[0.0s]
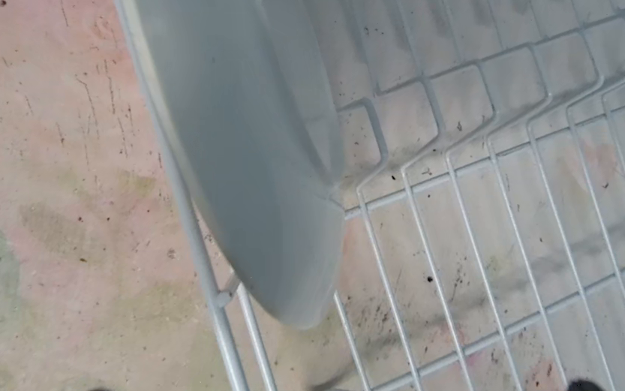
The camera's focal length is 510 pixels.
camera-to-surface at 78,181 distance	10.3 inches.
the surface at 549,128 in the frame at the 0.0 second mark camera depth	11.9 inches.
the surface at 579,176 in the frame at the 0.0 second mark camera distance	12.0 inches.
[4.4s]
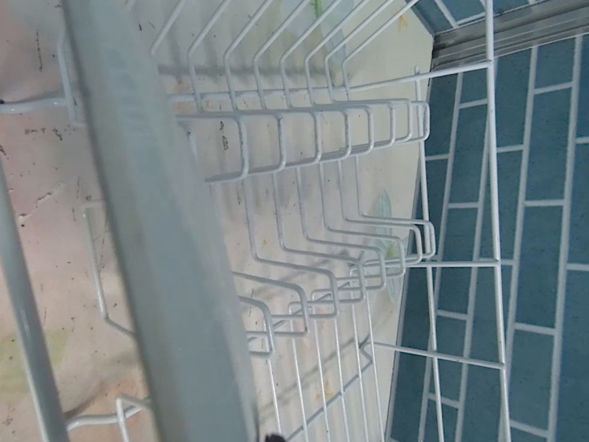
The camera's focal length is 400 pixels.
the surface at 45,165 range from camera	7.4 inches.
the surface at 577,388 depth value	16.6 inches.
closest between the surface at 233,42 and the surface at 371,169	The surface at 233,42.
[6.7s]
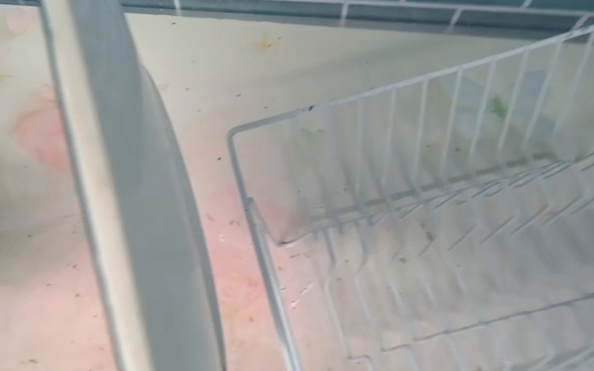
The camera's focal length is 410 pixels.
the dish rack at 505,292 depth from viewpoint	15.2 inches.
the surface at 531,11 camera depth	20.1 inches.
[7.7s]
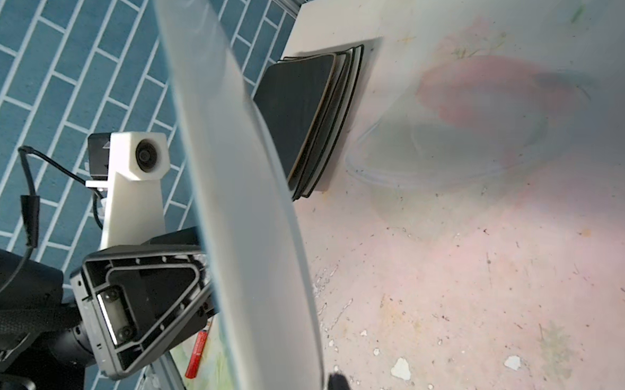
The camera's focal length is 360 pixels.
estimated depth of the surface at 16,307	8.7 inches.
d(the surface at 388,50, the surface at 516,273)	12.7 inches.
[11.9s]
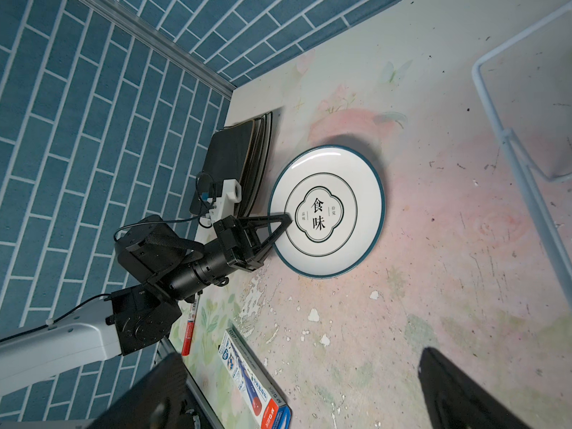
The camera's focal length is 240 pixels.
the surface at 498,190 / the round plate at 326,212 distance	7.9 inches.
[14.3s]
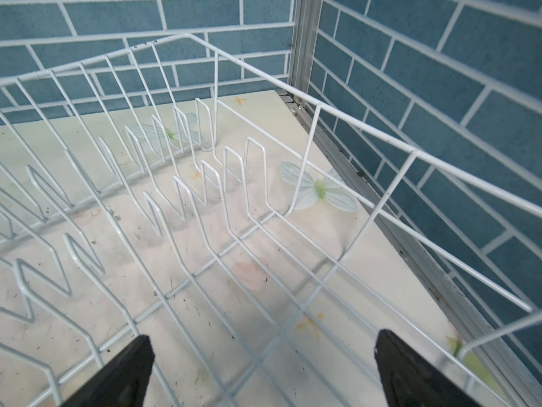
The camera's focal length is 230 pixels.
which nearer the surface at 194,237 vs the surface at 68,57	The surface at 194,237.
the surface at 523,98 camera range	7.7 inches.
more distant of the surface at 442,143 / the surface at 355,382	The surface at 442,143.
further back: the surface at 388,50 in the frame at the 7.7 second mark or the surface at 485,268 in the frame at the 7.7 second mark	The surface at 388,50 in the frame at the 7.7 second mark.
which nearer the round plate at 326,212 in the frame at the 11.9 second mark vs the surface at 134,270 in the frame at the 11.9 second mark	The surface at 134,270 in the frame at the 11.9 second mark.
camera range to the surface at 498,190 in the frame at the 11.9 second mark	8.9 inches.
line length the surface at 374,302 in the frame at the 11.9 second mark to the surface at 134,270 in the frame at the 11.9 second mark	11.6 inches.
